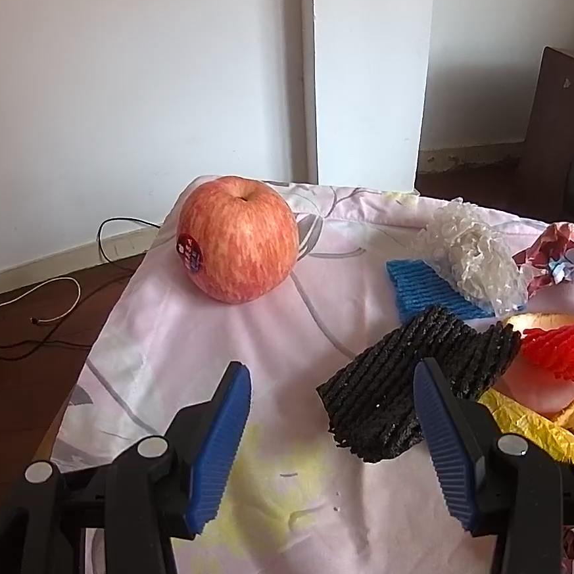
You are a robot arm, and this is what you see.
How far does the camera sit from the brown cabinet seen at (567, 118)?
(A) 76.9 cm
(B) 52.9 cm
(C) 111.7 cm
A
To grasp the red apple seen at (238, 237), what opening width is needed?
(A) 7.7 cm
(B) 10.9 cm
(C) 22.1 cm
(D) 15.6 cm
A
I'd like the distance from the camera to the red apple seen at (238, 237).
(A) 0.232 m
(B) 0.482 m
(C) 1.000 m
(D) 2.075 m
A
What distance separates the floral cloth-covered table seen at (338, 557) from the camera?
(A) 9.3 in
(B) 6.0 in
B
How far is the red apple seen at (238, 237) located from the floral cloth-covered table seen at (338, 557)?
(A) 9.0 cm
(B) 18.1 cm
B
